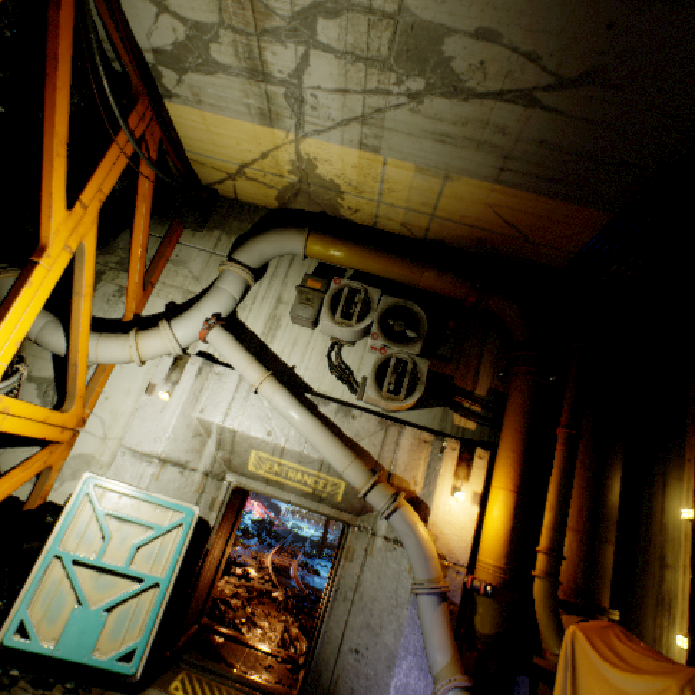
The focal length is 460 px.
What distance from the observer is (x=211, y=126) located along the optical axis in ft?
21.8

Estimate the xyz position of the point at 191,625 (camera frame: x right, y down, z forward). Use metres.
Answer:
(-2.55, 4.49, 7.65)

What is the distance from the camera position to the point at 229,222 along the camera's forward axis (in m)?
8.26

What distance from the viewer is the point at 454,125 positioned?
211 inches

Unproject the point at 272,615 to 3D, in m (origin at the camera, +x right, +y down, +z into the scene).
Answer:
(-1.55, 5.44, 9.68)

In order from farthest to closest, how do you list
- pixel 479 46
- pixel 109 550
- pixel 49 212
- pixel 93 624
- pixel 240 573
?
pixel 240 573 > pixel 109 550 > pixel 93 624 > pixel 49 212 > pixel 479 46

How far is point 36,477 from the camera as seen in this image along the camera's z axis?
6873 mm

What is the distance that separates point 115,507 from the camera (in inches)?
238

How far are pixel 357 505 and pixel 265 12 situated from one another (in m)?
6.45

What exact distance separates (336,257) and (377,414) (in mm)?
2634

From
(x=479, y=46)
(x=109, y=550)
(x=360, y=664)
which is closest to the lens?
(x=479, y=46)

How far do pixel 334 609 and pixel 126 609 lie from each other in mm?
2750

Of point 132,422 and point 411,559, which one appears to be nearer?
point 411,559

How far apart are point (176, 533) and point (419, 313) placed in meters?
4.66

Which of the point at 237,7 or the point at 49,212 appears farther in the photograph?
the point at 49,212

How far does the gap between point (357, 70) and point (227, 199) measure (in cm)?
417

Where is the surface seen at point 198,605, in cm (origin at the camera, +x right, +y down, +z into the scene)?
(-246, 421, 771)

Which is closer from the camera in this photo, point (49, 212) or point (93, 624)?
point (49, 212)

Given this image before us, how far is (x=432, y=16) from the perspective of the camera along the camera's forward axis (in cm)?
423

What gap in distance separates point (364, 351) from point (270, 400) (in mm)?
1794

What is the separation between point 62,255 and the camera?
5.44 m

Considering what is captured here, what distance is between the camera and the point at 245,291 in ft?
24.6

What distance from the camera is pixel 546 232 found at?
6733 mm
